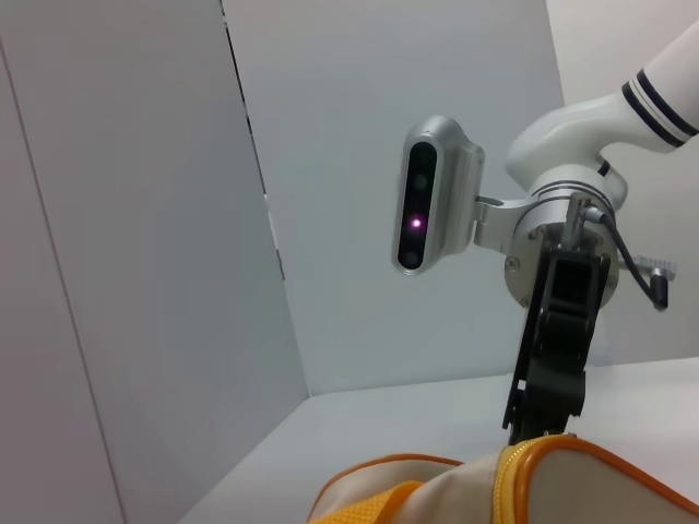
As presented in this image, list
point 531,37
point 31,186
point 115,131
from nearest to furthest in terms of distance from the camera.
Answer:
point 31,186 < point 115,131 < point 531,37

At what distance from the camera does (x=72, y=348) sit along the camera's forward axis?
53.8 centimetres

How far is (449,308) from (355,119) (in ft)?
0.894

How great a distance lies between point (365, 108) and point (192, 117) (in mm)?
217

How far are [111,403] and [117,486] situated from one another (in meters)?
0.068

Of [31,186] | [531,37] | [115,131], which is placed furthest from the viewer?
[531,37]

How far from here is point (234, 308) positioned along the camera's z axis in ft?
2.587

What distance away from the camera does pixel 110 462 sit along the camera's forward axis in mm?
552

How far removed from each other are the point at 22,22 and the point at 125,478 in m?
0.392

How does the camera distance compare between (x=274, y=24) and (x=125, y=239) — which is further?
(x=274, y=24)

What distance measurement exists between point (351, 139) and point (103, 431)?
481 millimetres

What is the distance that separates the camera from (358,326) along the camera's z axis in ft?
2.958

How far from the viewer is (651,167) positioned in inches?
30.58

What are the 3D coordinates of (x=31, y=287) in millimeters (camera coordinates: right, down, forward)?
(-237, 17, 512)

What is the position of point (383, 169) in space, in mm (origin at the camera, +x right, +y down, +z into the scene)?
(54, -123, 856)

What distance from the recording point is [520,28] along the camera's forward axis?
778 mm

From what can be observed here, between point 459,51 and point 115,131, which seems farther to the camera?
point 459,51

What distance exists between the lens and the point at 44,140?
555mm

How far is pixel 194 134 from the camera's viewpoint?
0.781 m

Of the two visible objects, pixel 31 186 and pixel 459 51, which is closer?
pixel 31 186

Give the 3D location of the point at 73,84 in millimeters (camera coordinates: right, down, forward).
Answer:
(-241, -163, 603)

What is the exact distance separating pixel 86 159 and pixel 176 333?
0.189m

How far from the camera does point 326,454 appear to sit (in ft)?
2.309
